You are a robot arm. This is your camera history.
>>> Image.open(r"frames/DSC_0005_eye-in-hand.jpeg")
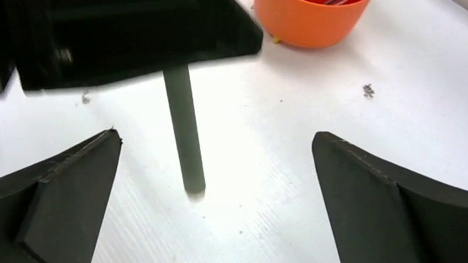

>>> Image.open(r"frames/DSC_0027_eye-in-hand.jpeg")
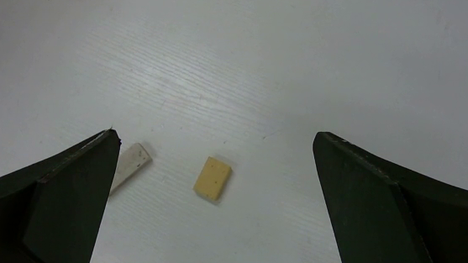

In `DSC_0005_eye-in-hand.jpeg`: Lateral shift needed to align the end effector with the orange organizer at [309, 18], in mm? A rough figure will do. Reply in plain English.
The sideways correction needed to align the end effector with the orange organizer at [309, 18] is 111 mm right.
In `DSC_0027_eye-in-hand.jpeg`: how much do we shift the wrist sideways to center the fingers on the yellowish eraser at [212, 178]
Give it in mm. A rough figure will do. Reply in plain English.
Lining my fingers up with the yellowish eraser at [212, 178] takes a sideways move of 1 mm left.
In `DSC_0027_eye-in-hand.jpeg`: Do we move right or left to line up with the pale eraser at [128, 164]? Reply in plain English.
Horizontally, the pale eraser at [128, 164] is offset from the gripper to the left.
